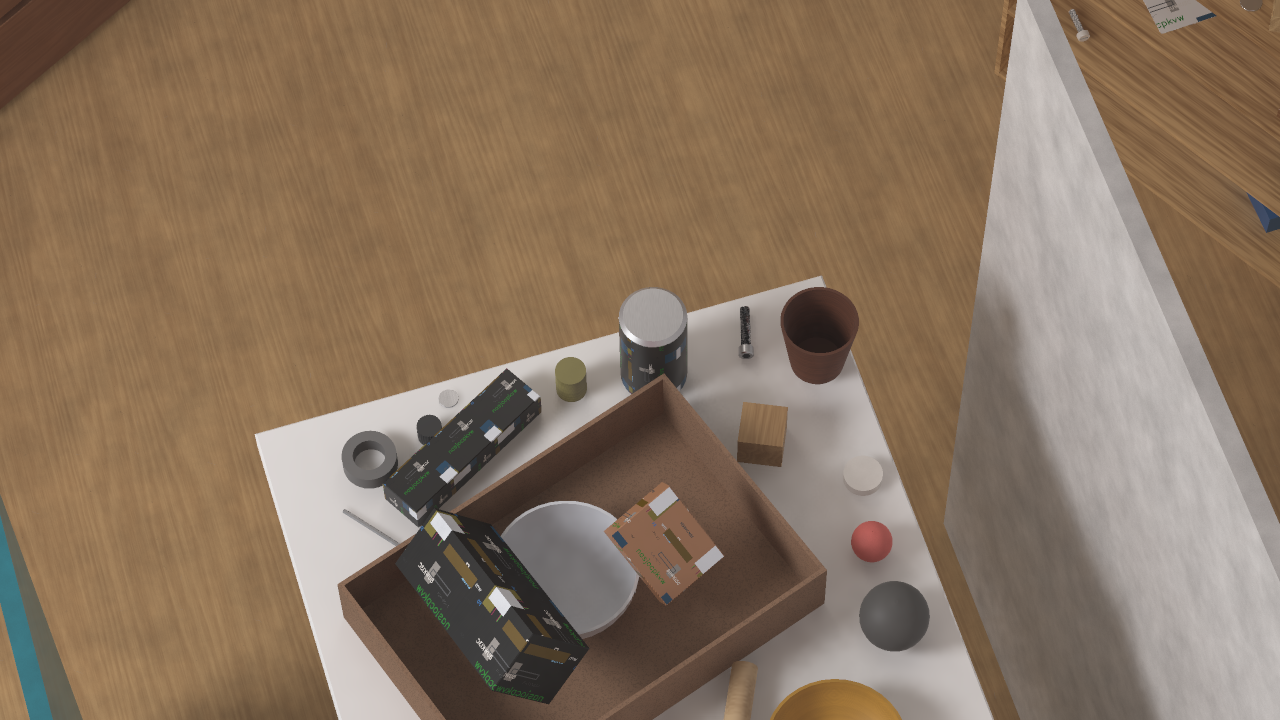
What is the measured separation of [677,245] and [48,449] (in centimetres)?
80.1

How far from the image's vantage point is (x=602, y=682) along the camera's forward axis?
3532mm

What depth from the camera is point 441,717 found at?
3440 millimetres

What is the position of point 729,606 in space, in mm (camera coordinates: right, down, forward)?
(86, 236, 3568)

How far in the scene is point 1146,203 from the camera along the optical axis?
4.60 metres

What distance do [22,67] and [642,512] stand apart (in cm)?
147.7

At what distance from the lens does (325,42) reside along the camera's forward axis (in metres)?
4.72

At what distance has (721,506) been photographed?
11.873 feet

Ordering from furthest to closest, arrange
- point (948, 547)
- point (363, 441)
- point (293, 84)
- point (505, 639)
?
point (293, 84), point (948, 547), point (363, 441), point (505, 639)

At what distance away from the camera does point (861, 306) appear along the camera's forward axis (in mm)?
4534

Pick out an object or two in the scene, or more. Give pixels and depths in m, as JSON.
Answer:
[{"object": "ball", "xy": [871, 541], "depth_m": 3.561}]

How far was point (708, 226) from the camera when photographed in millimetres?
4590

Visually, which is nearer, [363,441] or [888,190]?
[363,441]

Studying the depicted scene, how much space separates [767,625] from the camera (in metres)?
3.52

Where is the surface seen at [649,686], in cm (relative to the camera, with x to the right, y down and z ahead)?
(0.9, 30.2, 345.2)

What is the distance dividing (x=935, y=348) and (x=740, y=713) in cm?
110.2

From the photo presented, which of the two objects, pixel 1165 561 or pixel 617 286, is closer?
pixel 1165 561

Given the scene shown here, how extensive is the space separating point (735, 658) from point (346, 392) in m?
1.08
